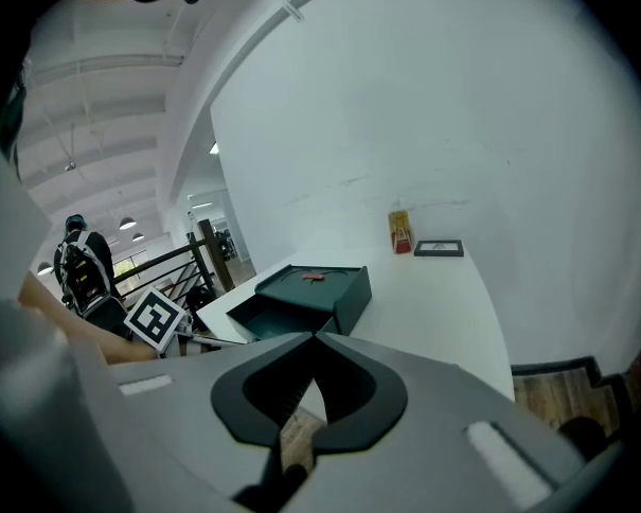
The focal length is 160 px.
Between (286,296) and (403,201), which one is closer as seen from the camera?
(286,296)

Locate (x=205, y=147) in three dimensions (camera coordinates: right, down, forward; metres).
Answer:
(-2.272, -2.152, 2.382)

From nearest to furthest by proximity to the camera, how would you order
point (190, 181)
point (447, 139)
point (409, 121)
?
point (447, 139) < point (409, 121) < point (190, 181)

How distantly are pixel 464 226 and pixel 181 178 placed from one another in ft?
10.70

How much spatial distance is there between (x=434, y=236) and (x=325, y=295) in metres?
0.47

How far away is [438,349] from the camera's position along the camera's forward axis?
0.601 feet

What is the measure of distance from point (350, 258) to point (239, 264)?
4.21 metres

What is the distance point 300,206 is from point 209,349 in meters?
0.71

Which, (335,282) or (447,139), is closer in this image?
(335,282)

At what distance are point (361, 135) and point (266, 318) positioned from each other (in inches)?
26.35

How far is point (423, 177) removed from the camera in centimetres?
44.8

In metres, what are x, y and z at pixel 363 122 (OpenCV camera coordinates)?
(0.157, -0.480, 0.466)

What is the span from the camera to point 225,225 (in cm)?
403.6

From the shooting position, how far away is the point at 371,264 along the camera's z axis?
20.04 inches

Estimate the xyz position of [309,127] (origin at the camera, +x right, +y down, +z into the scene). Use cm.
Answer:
(-4.3, -55.1, 57.7)

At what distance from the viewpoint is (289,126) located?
2.033ft

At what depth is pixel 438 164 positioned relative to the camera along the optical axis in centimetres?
40.6

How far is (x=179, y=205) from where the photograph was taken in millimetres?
3014

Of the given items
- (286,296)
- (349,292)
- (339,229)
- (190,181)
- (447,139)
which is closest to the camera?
(349,292)

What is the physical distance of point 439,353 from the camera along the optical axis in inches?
6.94

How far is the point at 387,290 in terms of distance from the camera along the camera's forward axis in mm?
355

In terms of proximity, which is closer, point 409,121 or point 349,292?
point 349,292

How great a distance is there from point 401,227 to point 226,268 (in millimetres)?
2274
